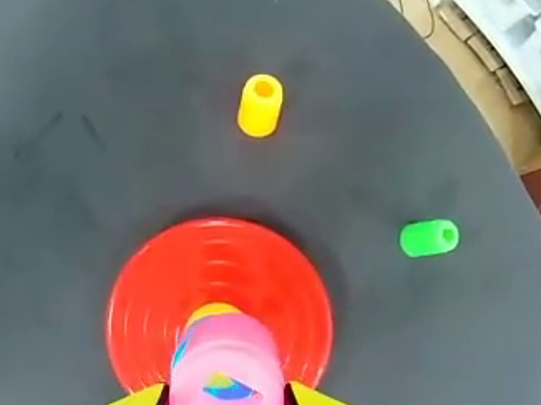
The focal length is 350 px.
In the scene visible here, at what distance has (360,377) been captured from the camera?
0.257 meters

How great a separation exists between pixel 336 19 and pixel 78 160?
0.272 m

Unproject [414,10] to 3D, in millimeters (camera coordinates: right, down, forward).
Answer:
(614, -837, 1247)

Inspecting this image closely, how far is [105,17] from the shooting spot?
288 millimetres

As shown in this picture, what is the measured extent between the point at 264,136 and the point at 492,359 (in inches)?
11.90

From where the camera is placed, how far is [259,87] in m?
0.243

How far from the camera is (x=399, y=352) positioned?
264mm

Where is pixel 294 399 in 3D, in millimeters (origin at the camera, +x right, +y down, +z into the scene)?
(8, 60, 96)

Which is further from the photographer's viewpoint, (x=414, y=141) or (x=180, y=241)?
(x=414, y=141)

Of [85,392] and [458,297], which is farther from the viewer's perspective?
[458,297]

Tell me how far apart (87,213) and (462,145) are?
1.125ft

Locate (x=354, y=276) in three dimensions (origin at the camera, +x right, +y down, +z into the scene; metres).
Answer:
(0.067, 0.057, 0.271)

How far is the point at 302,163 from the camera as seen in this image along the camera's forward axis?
11.11 inches

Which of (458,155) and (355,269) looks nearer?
(355,269)

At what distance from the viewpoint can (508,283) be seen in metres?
0.288

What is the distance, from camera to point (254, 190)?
0.274m

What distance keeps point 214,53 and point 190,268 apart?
18.8cm

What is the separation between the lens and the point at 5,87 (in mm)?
265

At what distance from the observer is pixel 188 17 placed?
29.6 centimetres

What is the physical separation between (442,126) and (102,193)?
309 millimetres

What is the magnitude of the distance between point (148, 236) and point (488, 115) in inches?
55.68
